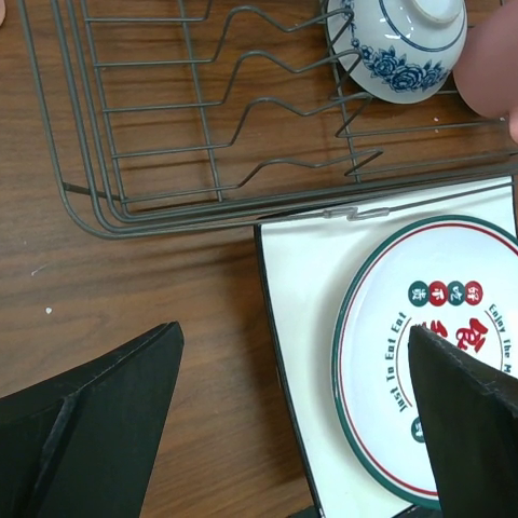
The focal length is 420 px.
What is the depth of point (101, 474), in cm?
9.1
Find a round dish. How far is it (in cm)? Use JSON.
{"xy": [385, 340], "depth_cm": 28.8}
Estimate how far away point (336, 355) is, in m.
0.26
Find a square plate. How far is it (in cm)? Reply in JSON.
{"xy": [294, 324], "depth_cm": 26.0}
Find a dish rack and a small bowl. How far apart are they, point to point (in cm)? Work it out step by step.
Dish rack: pixel (213, 206), depth ≈ 30.8 cm
Small bowl: pixel (396, 49), depth ≈ 30.5 cm
Offset in the image plane ≈ 17.7 cm
Depth offset = 30.8 − 30.5 = 0.3 cm
Straight-line distance = √(offset in the image plane² + depth offset²) = √(17.7² + 0.3²) = 17.7 cm
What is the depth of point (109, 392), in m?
0.09
